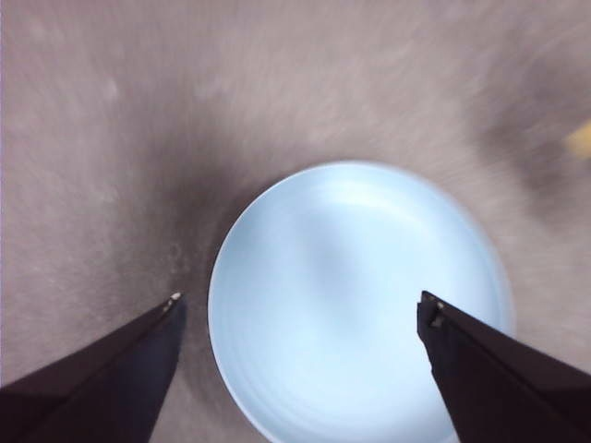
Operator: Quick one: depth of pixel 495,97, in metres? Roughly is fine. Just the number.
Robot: 0.36
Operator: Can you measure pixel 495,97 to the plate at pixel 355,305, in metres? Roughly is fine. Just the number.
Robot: 0.22
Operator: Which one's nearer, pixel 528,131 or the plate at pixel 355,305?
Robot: plate at pixel 355,305
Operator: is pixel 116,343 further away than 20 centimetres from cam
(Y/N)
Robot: N
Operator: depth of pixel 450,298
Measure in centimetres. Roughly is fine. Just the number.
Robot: 29
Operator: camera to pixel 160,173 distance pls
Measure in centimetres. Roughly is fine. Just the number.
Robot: 30
